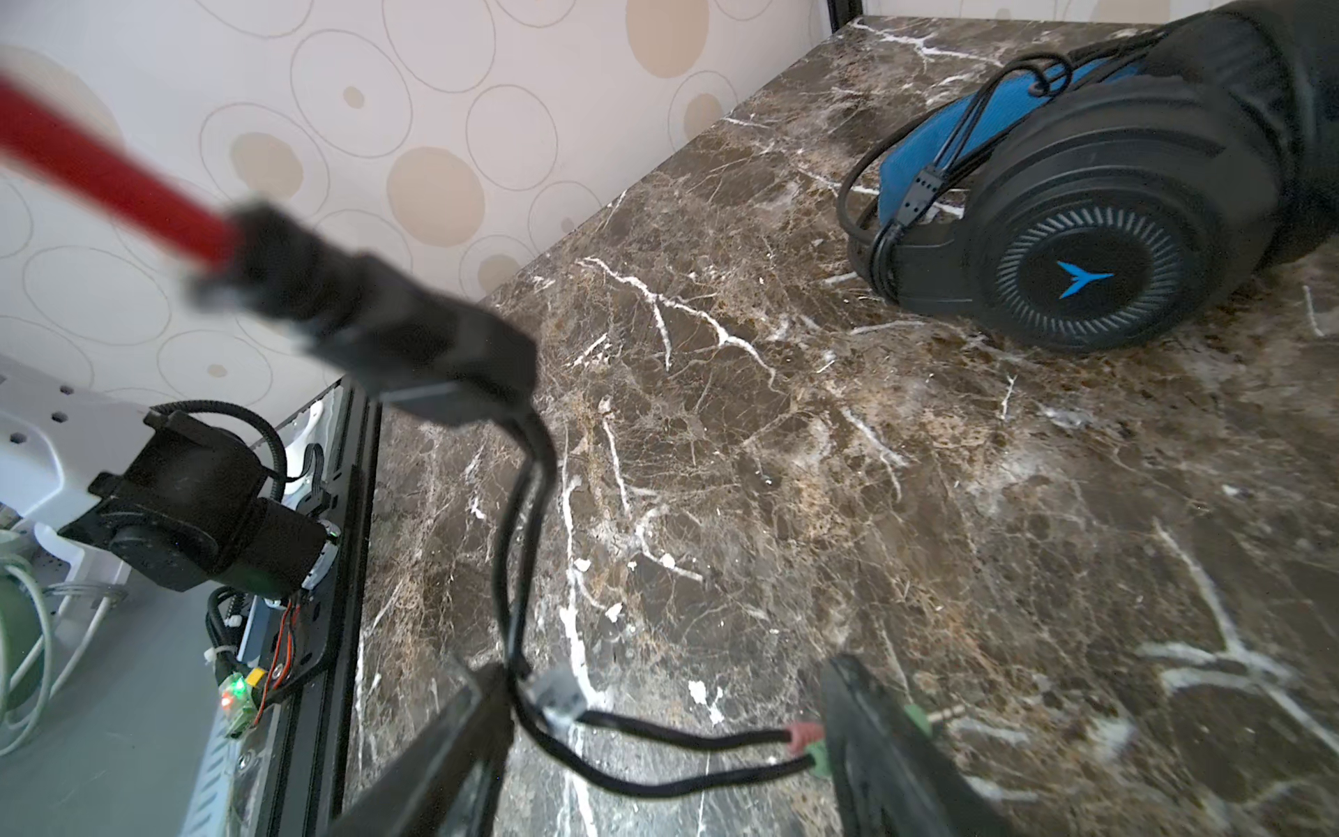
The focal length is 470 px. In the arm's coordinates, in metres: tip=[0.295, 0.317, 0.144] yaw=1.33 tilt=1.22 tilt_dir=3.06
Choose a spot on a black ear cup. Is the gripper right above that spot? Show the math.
Black ear cup: pixel (1123, 207)
Where the gripper would land: (802, 764)
Offset right in the image ≈ 0.162 m
Offset up in the image ≈ 0.138 m
Image right, in the arm's axes = (cos(yaw), sin(yaw)) = (cos(1.33), sin(1.33)) = (0.238, 0.971)
Image up, in the arm's axes = (-sin(yaw), cos(yaw)) = (-0.971, 0.238)
Move = offset right × image right + offset up × image up = 0.162 × (0.238, 0.971) + 0.138 × (-0.971, 0.238) = (-0.095, 0.190) m
Target = tip + move = (0.295, 0.317) + (-0.095, 0.190) = (0.200, 0.507) m
Length of the move = √((-0.095)² + 0.190²) = 0.212 m
Lined up (within 0.02 m)? 0.212 ≥ 0.02, so no
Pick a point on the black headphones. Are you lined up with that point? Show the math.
Black headphones: pixel (1151, 158)
Where the gripper would land: (802, 764)
Offset right in the image ≈ 0.170 m
Offset up in the image ≈ 0.143 m
Image right, in the arm's axes = (cos(yaw), sin(yaw)) = (cos(1.33), sin(1.33)) = (0.238, 0.971)
Image up, in the arm's axes = (-sin(yaw), cos(yaw)) = (-0.971, 0.238)
Move = offset right × image right + offset up × image up = 0.170 × (0.238, 0.971) + 0.143 × (-0.971, 0.238) = (-0.098, 0.199) m
Target = tip + move = (0.295, 0.317) + (-0.098, 0.199) = (0.197, 0.516) m
Length of the move = √((-0.098)² + 0.199²) = 0.222 m
Lined up (within 0.02 m)? 0.222 ≥ 0.02, so no
